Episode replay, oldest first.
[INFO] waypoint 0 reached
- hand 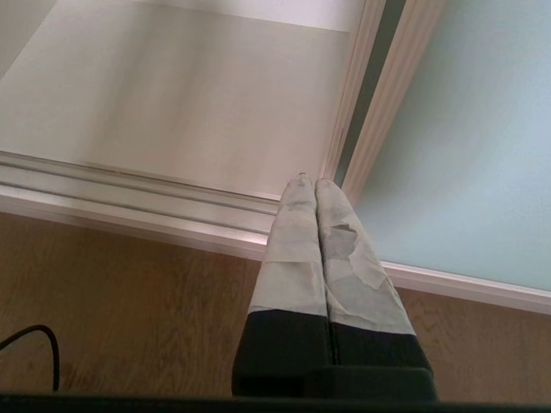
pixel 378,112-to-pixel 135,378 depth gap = 29 cm.
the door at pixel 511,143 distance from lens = 32 cm.
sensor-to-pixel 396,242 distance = 54 cm.
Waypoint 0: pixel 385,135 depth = 34 cm.
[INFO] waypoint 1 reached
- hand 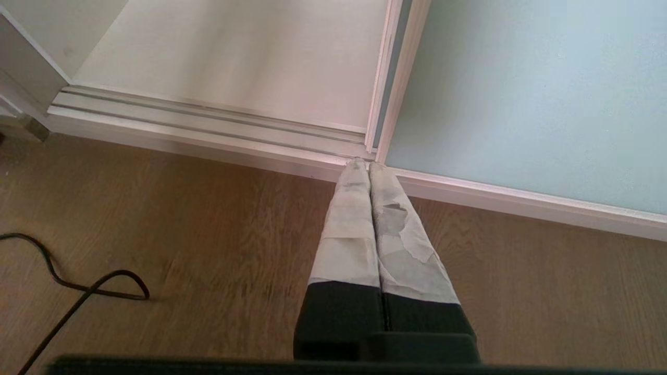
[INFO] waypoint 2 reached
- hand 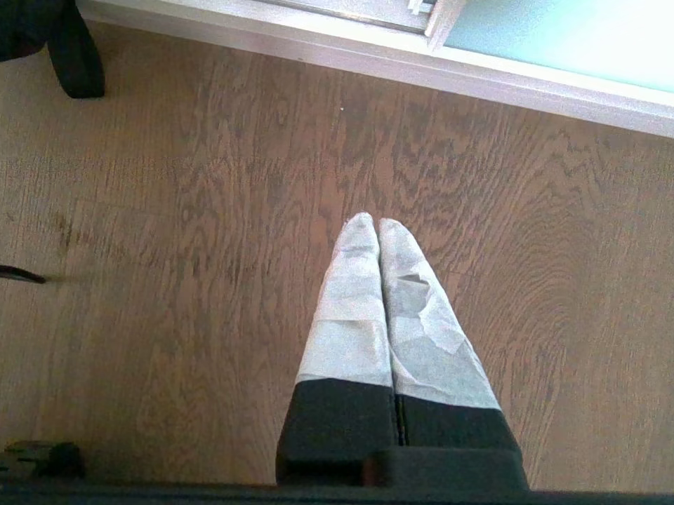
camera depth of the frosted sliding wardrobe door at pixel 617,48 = 40 cm.
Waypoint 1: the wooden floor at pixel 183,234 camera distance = 69 cm.
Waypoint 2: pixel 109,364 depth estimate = 55 cm.
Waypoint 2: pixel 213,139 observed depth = 54 cm.
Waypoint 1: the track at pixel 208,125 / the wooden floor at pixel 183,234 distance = 24 cm.
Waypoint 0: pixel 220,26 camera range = 86 cm.
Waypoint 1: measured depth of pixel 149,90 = 76 cm.
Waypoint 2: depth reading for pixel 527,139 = 54 cm.
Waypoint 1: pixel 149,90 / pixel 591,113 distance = 85 cm.
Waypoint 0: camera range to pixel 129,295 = 66 cm.
